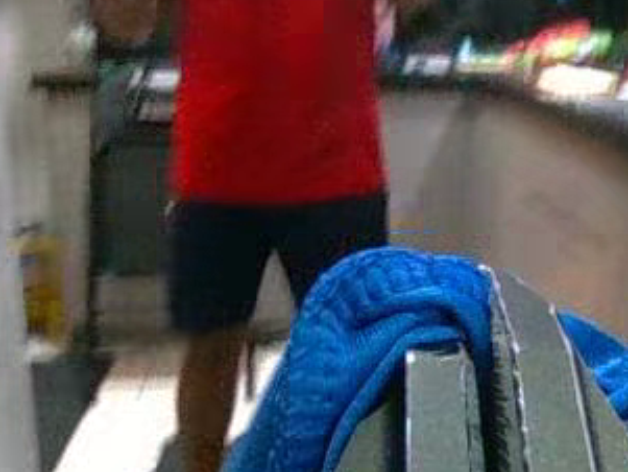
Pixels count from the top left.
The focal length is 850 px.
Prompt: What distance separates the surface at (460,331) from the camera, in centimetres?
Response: about 9.3 centimetres

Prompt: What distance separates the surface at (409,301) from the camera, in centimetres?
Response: about 9.7 centimetres

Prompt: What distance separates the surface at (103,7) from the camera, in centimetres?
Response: about 115.3 centimetres

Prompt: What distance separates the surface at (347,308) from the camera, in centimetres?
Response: about 10.0 centimetres

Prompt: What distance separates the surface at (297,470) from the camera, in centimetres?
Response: about 9.1 centimetres

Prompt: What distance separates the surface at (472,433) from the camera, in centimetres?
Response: about 7.9 centimetres

